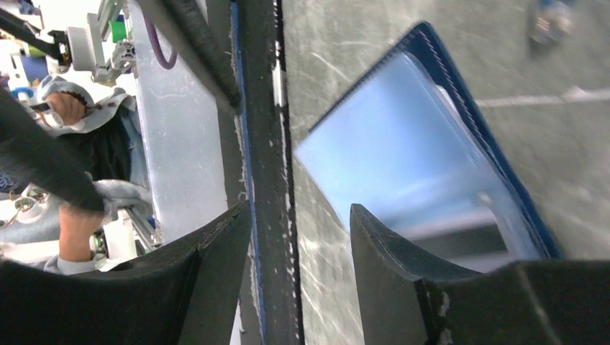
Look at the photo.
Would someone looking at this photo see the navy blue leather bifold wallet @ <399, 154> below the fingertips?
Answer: No.
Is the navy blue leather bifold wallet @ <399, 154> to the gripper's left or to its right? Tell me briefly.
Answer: Going by the photo, right.
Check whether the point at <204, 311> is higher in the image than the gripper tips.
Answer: No.
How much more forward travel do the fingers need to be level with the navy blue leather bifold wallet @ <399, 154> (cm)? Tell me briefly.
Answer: 1.8 centimetres.
